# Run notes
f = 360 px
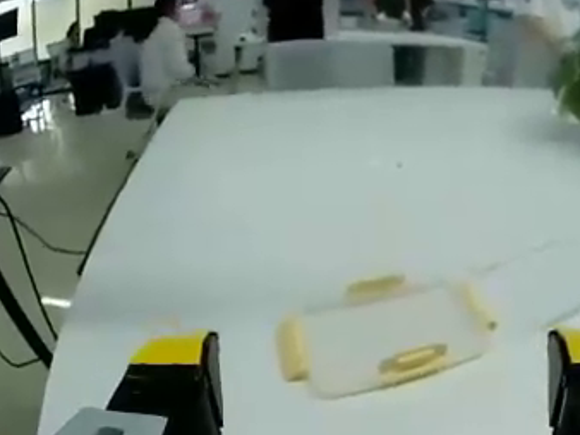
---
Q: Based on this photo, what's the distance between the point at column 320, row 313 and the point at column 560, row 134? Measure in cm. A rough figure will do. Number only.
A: 81
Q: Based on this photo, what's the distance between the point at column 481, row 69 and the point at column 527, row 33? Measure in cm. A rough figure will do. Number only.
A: 160
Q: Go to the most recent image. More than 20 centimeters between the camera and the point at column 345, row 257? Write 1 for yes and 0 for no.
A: 1
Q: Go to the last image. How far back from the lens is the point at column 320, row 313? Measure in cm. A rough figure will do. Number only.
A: 36
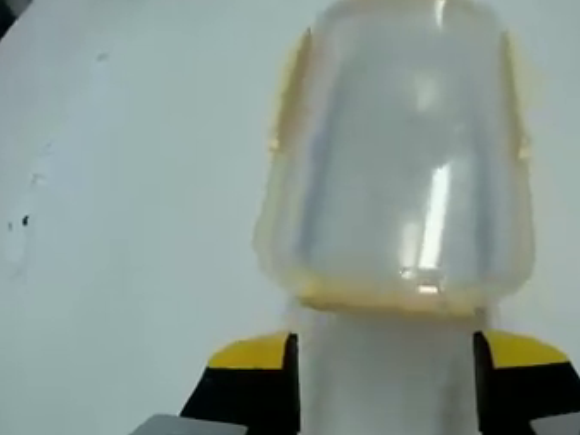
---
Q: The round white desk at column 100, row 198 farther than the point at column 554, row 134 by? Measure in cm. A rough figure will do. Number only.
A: 8
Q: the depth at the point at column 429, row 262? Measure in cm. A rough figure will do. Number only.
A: 19
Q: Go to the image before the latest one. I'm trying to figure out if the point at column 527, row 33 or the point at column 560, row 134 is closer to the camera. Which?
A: point at column 560, row 134
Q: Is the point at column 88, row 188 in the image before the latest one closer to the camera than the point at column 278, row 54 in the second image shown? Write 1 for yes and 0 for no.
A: 0
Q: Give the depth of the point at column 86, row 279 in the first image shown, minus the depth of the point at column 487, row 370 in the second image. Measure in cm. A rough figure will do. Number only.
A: 33
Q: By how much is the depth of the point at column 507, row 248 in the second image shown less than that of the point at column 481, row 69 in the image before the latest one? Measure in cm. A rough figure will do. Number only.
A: 248
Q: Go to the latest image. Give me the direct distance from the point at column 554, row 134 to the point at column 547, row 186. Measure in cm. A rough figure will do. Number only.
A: 4
